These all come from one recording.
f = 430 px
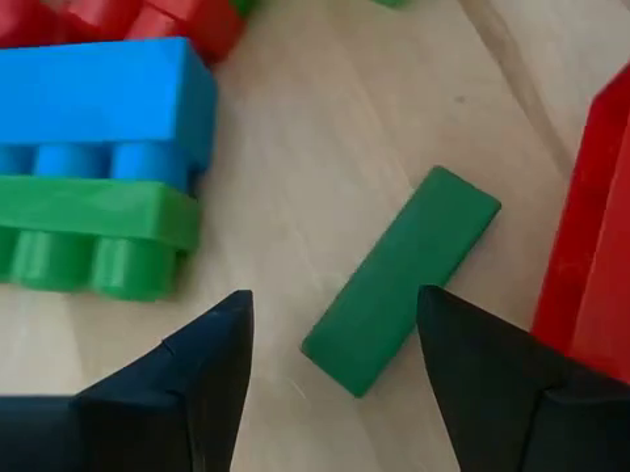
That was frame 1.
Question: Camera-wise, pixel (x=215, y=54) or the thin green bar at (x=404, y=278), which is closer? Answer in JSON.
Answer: {"estimate": "thin green bar at (x=404, y=278)"}

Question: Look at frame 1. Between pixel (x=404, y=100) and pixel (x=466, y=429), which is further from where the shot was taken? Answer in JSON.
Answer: {"estimate": "pixel (x=404, y=100)"}

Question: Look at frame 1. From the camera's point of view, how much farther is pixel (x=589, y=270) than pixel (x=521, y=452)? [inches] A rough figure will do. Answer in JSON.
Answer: {"estimate_in": 2}

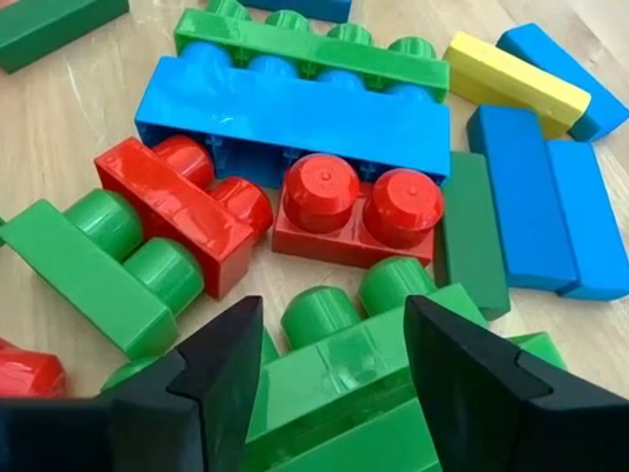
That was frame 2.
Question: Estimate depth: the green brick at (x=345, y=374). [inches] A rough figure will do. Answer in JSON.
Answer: {"estimate_in": 5}

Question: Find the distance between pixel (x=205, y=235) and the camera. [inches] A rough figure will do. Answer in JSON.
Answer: {"estimate_in": 6}

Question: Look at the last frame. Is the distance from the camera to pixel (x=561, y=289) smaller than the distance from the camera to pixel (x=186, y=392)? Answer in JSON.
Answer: {"estimate": false}

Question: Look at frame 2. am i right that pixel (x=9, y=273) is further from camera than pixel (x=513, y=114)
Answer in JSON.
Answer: {"estimate": false}

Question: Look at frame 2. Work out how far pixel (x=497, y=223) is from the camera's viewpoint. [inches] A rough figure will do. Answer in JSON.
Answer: {"estimate_in": 7}

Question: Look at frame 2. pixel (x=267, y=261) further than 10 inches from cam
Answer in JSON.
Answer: {"estimate": false}

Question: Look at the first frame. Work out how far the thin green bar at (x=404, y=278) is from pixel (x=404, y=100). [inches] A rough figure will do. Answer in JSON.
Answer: {"estimate_in": 3}

